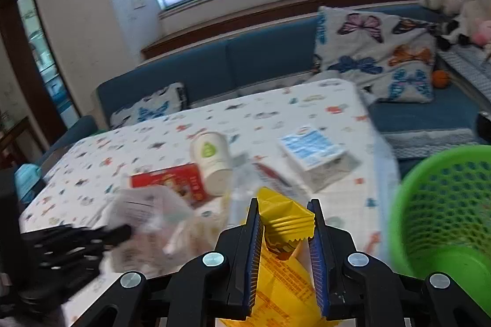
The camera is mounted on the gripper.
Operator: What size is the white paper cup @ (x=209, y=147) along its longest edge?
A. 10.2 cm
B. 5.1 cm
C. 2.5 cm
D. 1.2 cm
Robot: A
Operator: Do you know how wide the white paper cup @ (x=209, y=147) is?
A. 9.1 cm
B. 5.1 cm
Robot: B
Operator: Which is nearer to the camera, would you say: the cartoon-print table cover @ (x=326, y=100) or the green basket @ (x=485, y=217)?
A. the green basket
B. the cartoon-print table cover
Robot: A
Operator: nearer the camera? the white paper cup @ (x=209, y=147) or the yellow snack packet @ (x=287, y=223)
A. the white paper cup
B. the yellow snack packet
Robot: B
